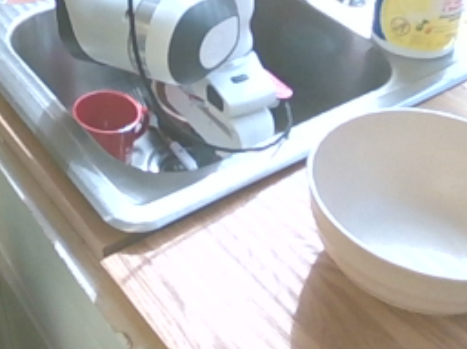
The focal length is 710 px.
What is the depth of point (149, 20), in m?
0.673
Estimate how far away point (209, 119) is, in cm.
82.6
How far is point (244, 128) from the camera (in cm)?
75.8
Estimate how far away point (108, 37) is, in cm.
69.8
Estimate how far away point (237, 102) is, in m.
0.746
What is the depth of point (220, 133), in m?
0.808
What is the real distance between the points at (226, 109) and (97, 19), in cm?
16.6
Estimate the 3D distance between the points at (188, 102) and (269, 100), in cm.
13.9
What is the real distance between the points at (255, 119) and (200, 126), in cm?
10.7
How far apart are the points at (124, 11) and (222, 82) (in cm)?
14.3
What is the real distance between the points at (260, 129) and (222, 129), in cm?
5.3
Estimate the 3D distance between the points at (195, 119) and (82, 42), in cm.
20.7
